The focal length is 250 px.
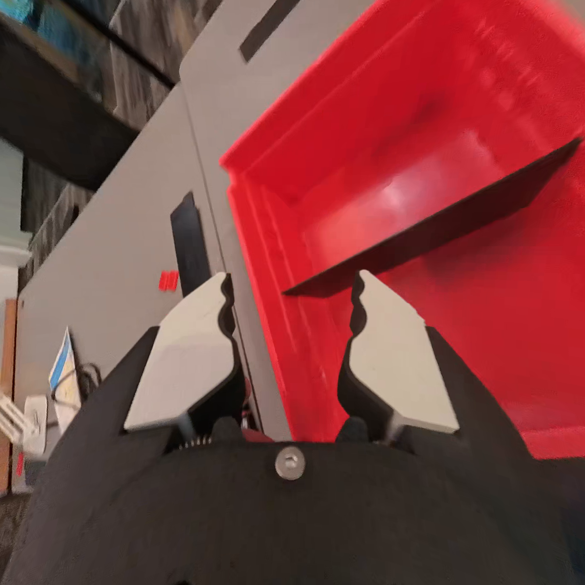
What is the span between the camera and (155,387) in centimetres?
6.8

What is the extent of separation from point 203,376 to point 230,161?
0.225 metres

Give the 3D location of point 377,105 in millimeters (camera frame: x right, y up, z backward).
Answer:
(77, 169, -221)

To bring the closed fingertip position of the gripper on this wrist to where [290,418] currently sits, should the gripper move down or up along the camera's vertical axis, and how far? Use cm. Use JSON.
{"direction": "down", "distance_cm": 9.7}

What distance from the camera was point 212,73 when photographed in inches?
17.39

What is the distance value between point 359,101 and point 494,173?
0.128 metres

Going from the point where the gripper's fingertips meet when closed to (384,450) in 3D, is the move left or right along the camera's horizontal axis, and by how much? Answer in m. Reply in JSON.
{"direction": "right", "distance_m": 0.019}

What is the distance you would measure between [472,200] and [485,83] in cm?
9.6

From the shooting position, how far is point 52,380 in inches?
29.36

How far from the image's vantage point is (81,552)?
39mm

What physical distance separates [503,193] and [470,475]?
17.1 cm

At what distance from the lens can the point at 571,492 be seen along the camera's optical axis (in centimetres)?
18.2

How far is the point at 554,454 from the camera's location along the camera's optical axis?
156 mm

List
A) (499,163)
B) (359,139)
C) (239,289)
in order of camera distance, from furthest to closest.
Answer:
(239,289) > (359,139) > (499,163)

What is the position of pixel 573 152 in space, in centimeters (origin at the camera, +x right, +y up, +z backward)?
(14.9, 7.4, -13.0)

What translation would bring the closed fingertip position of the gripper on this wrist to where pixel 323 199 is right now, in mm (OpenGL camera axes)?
(36, 97, -142)

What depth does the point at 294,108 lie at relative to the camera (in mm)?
208

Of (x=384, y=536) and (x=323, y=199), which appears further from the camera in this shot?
(x=323, y=199)

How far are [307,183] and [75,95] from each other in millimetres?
825

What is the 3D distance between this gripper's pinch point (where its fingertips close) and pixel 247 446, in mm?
101

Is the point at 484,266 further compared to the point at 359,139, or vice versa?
the point at 359,139

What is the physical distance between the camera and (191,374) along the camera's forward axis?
7.1 centimetres

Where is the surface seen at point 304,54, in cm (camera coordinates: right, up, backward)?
(1.6, 31.9, -32.9)

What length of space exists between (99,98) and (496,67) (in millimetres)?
3931

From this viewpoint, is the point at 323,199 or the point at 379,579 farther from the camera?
the point at 323,199

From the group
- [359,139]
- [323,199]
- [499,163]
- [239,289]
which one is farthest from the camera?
[239,289]

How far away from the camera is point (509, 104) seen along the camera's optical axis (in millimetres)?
161
